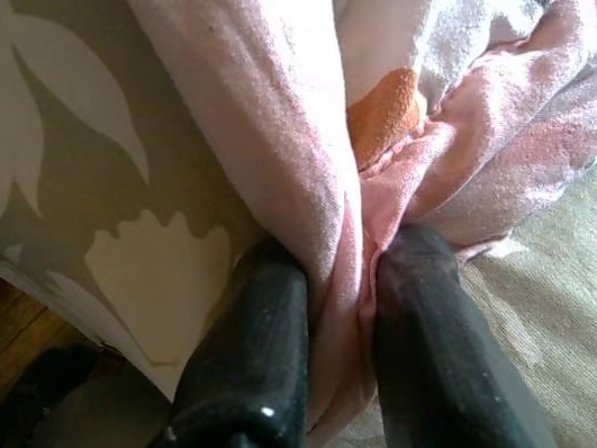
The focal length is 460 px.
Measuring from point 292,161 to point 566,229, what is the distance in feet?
0.22

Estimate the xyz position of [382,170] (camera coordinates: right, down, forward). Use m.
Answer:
(0.016, -0.010, 0.087)

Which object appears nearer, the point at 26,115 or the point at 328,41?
the point at 328,41

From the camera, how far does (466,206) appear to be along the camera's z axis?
94 mm

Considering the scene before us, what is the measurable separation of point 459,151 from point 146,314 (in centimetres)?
7.9

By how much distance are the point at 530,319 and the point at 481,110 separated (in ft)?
0.15

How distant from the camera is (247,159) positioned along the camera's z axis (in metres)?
0.07

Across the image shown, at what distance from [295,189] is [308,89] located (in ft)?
0.05

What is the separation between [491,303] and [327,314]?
0.04 m

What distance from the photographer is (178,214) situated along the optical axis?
3.56 inches

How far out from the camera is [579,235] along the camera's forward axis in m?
0.10

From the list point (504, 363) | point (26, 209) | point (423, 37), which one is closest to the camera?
point (504, 363)

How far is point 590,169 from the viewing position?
0.329 feet

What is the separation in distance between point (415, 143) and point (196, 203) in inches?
1.79

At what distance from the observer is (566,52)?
0.10m

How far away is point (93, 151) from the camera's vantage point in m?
0.10

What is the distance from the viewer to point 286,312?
0.209ft

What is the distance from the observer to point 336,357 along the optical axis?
0.08m

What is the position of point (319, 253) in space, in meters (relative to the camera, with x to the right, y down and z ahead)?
(0.003, 0.005, 0.075)

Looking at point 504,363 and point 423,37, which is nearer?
point 504,363

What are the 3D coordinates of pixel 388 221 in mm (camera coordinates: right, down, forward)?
(16, 0, 82)

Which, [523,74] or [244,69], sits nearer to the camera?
[244,69]

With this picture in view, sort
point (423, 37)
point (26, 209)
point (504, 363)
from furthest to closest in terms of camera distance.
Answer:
point (26, 209)
point (423, 37)
point (504, 363)
